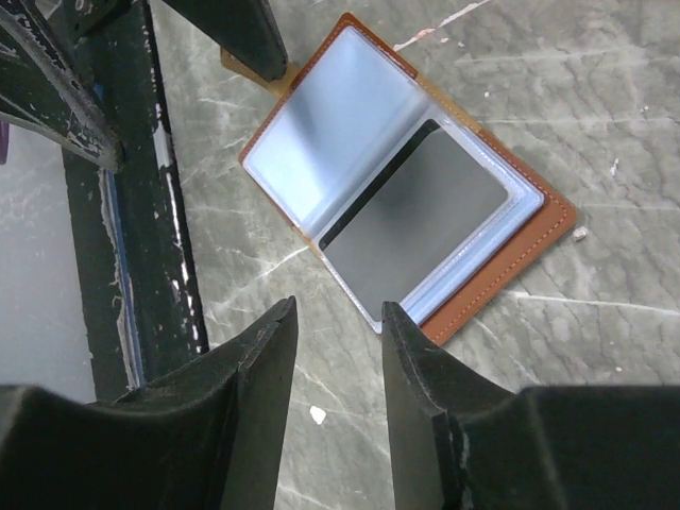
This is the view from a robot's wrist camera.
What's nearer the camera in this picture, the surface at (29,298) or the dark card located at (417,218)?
dark card located at (417,218)
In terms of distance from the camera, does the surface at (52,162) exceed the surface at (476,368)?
Yes
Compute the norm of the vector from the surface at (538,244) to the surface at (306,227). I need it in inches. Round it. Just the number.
5
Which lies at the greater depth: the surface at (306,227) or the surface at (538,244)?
surface at (306,227)
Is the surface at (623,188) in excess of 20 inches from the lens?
No
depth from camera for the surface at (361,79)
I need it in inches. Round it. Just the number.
9
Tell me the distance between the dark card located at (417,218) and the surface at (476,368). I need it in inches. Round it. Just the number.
3
